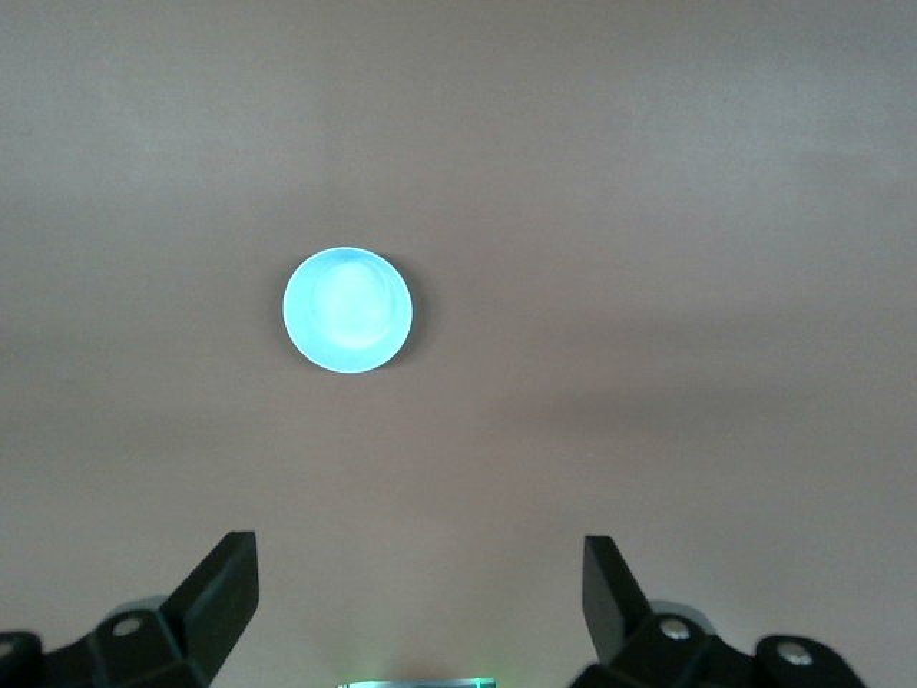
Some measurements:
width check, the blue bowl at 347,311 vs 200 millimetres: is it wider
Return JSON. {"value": false}
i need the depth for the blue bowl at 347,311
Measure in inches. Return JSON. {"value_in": 22.0}
